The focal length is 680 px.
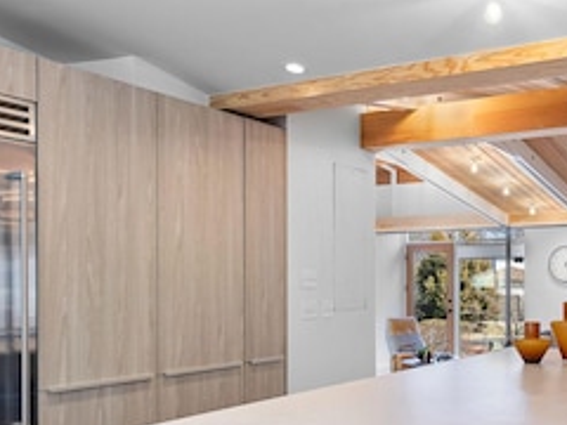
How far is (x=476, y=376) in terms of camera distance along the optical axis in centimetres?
259

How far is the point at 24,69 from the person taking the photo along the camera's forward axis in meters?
3.11

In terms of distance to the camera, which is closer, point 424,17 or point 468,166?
point 424,17

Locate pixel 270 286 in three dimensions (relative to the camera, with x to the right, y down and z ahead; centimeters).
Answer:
(-5, 44, 406)

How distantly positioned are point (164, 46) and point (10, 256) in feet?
4.02

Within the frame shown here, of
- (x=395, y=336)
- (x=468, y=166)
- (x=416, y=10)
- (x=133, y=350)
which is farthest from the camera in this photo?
(x=395, y=336)

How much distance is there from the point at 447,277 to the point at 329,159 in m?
6.24

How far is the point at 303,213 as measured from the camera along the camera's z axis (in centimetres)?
436

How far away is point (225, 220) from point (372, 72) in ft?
3.63

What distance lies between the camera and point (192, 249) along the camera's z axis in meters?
3.64

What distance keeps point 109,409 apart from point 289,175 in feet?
5.59

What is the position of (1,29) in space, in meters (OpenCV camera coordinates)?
(-1.20, -0.80, 3.60)

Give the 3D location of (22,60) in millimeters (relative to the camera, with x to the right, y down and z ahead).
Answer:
(-965, -581, 3115)

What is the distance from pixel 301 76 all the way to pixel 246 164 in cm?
60

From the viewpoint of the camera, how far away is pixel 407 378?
2.61 meters

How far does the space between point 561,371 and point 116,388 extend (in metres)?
1.97

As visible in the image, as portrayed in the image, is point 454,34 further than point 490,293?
No

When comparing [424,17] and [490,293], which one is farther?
[490,293]

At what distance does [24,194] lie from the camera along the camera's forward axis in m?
2.99

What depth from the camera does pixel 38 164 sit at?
10.2 feet

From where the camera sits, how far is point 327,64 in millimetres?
3528

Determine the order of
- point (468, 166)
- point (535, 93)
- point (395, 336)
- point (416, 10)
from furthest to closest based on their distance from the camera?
point (395, 336), point (468, 166), point (535, 93), point (416, 10)

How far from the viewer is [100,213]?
3.29m
